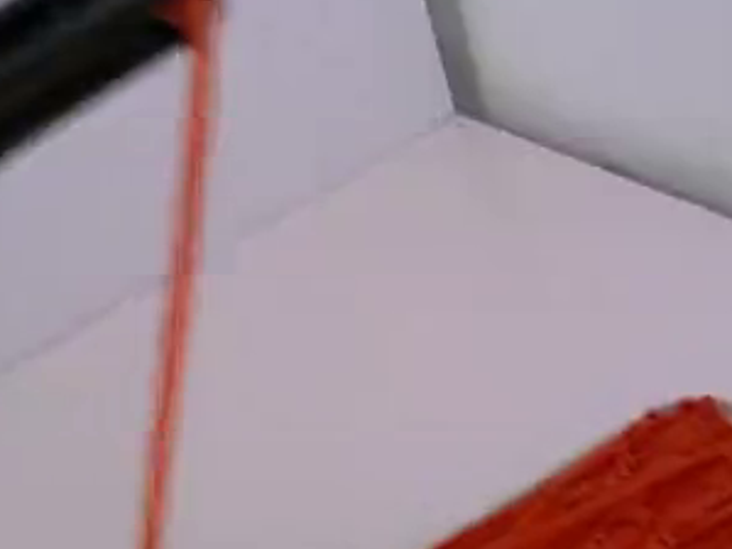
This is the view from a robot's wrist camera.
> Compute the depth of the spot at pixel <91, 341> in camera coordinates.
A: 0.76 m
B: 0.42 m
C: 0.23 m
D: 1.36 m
A
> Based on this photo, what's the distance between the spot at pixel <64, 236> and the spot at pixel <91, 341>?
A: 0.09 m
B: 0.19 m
A
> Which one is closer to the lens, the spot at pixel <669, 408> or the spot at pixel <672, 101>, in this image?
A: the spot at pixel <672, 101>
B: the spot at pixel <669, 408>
B
